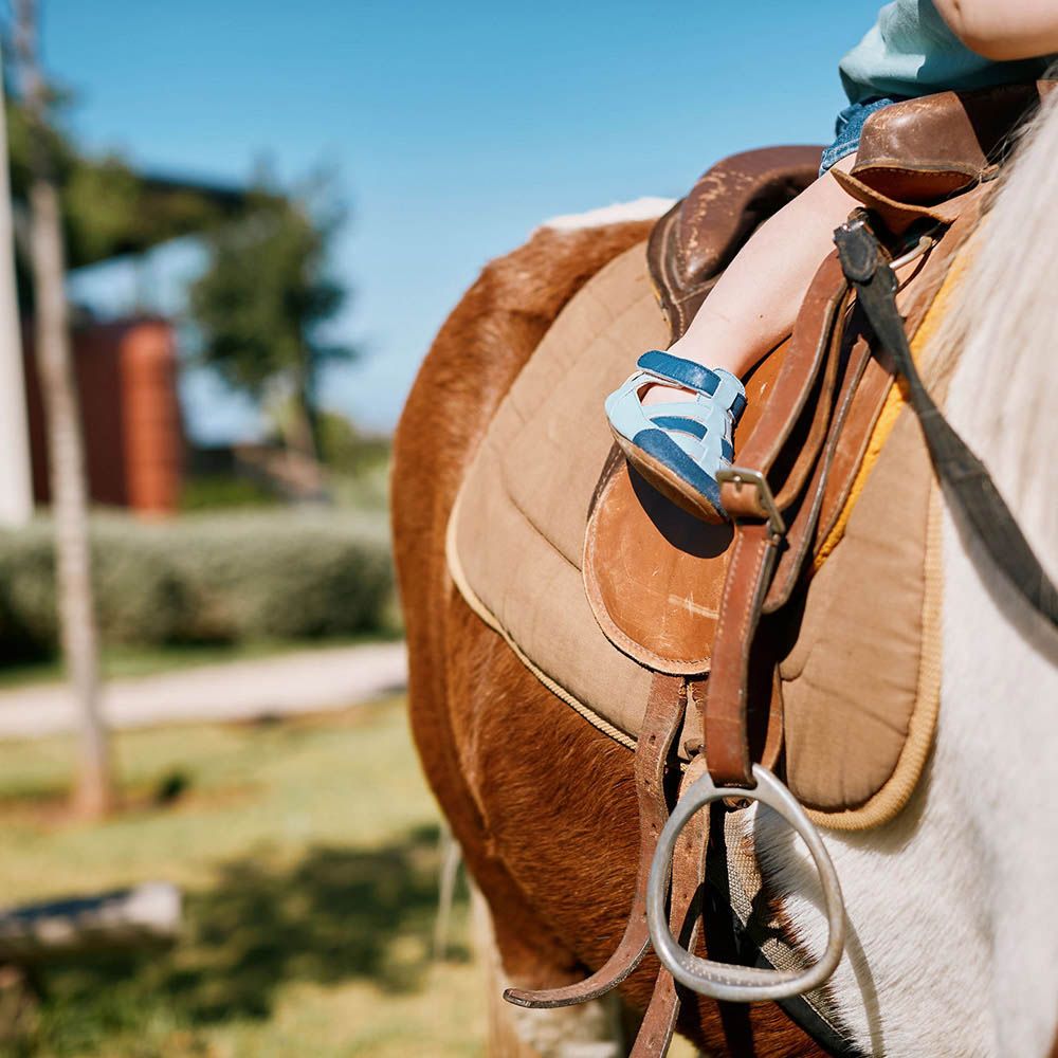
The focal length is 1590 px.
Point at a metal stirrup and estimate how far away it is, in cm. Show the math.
Location: (725, 971)
Opposite edges: (733, 787), (752, 1001)
Apparent size = sqrt((752 - 733)^2 + (1001 - 787)^2) = 215 px
Actual size ≈ 13.4 cm
Distance from the camera = focal length * actual size / apparent size = 1590 * 13.4 / 215 = 99.1 cm
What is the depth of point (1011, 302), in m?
0.920
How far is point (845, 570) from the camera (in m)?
0.952
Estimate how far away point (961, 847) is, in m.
0.928
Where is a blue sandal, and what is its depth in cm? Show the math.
Location: (678, 430)
Opposite edges: (655, 349), (708, 521)
Apparent size = sqrt((708 - 655)^2 + (521 - 349)^2) = 180 px
Actual size ≈ 11.6 cm
Distance from the camera = focal length * actual size / apparent size = 1590 * 11.6 / 180 = 102.5 cm
